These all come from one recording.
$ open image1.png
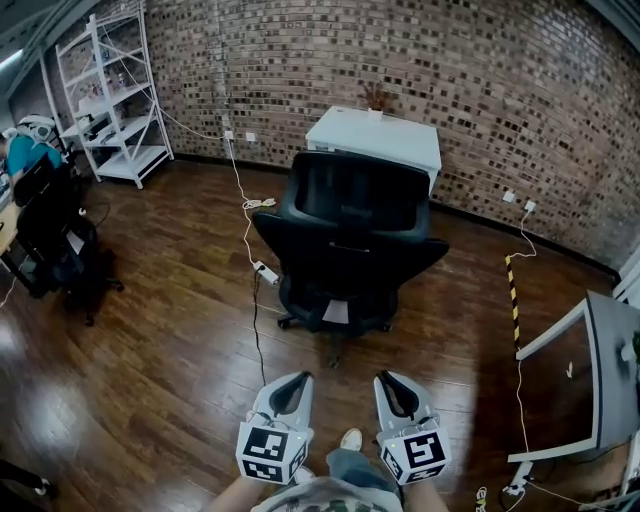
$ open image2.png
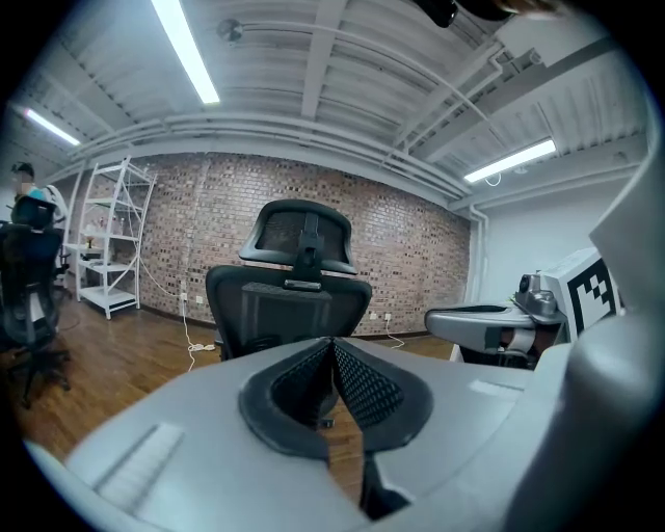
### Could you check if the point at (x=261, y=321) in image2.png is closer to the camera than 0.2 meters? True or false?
False.

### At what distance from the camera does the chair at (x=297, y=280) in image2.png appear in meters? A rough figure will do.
Approximately 0.4 meters.

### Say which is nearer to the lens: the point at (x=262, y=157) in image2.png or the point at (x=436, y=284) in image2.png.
It's the point at (x=262, y=157) in image2.png.

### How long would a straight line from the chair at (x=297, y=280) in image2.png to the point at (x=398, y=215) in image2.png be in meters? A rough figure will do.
Estimated: 2.3 meters.

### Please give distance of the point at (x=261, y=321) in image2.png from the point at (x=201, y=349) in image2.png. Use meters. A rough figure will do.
I get 1.6 meters.

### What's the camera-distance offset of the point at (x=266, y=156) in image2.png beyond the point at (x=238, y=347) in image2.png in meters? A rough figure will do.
Looks like 1.4 meters.

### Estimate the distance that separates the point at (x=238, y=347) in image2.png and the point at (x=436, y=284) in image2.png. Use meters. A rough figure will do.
It's about 3.0 meters.

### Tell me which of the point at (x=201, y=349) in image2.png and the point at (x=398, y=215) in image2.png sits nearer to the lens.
The point at (x=201, y=349) in image2.png is closer to the camera.

